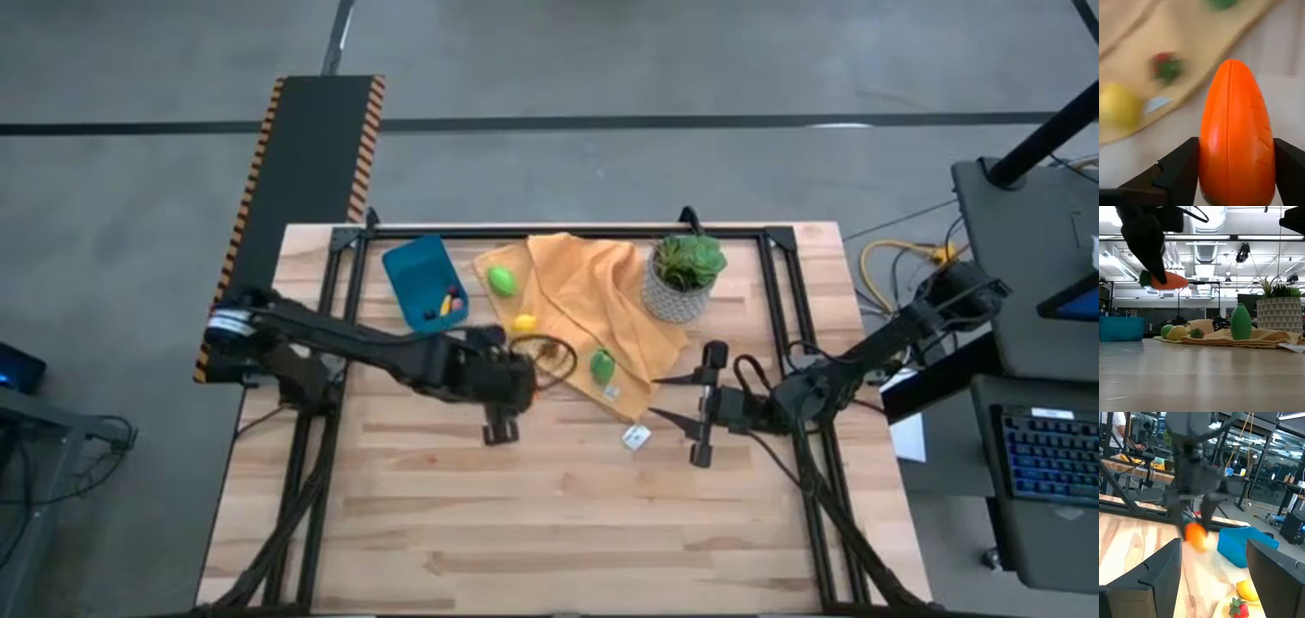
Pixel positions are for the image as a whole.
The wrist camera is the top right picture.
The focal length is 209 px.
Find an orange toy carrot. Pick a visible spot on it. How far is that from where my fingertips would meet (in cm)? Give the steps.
Where the fingertips would meet: pixel (1234, 147), depth ≈ 11.0 cm
Orange toy carrot: pixel (1237, 137), depth ≈ 9.0 cm
Ahead = object depth - fingertip depth = 9.0 - 11.0 = -2.0 cm
Right of the fingertips ≈ -0.1 cm
Down from the fingertips ≈ -0.8 cm
Straight-line distance = √(ahead² + right² + down²) = √((-2.0)² + (-0.1)² + (-0.8)²) = 2.2 cm
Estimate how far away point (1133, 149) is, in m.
0.259
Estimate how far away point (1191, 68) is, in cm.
24.6
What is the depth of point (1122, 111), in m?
0.231
